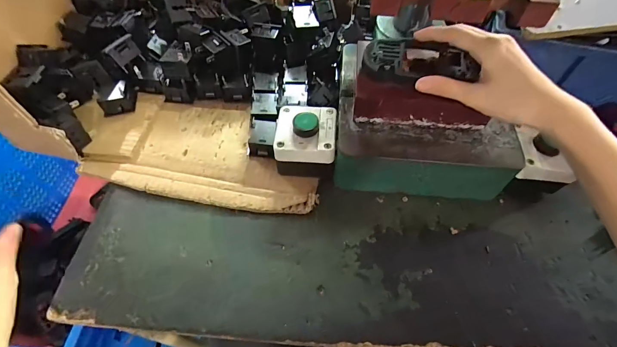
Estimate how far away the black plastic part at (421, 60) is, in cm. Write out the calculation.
Edge pixels: (362, 64), (479, 64)
True size ≈ 12.0 cm
Size in the image = 479 − 362 = 117 px
Focal length ≈ 320 px
Distance from the camera = focal length × true size / size in the image = 320 × 12.0 / 117 = 32.8 cm
